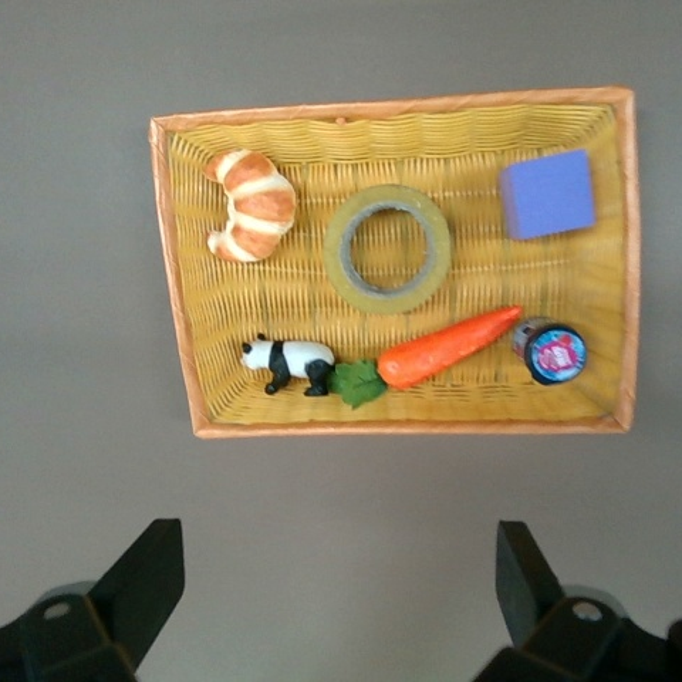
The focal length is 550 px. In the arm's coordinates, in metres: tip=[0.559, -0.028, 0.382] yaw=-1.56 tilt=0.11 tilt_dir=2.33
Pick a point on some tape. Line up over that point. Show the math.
Tape: at (367, 297)
Spot straight below the gripper: (394, 352)
Offset right in the picture ≈ -0.022 m
Offset up in the picture ≈ 0.052 m
Picture right, in the arm's axes = (cos(yaw), sin(yaw)) = (cos(-1.56), sin(-1.56)) = (0.011, -1.000)
Picture up, in the arm's axes = (-sin(yaw), cos(yaw)) = (1.000, 0.011)
Move = offset right * picture right + offset up * picture up = -0.022 * (0.011, -1.000) + 0.052 * (1.000, 0.011) = (0.052, 0.023) m
Goal = tip + move = (0.559, -0.028) + (0.052, 0.023) = (0.611, -0.005) m
Length of the move = sqrt(0.052^2 + 0.023^2) = 0.057 m
Lined up already (within 0.02 m)? 0.057 >= 0.02, so no
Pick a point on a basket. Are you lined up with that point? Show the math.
Basket: at (446, 148)
Spot straight below the gripper: (394, 352)
Offset right in the picture ≈ 0.049 m
Offset up in the picture ≈ 0.181 m
Picture right, in the arm's axes = (cos(yaw), sin(yaw)) = (cos(-1.56), sin(-1.56)) = (0.011, -1.000)
Picture up, in the arm's axes = (-sin(yaw), cos(yaw)) = (1.000, 0.011)
Move = offset right * picture right + offset up * picture up = 0.049 * (0.011, -1.000) + 0.181 * (1.000, 0.011) = (0.182, -0.047) m
Goal = tip + move = (0.559, -0.028) + (0.182, -0.047) = (0.741, -0.075) m
Length of the move = sqrt(0.182^2 + (-0.047)^2) = 0.188 m
Lined up (within 0.02 m)? 0.188 >= 0.02, so no
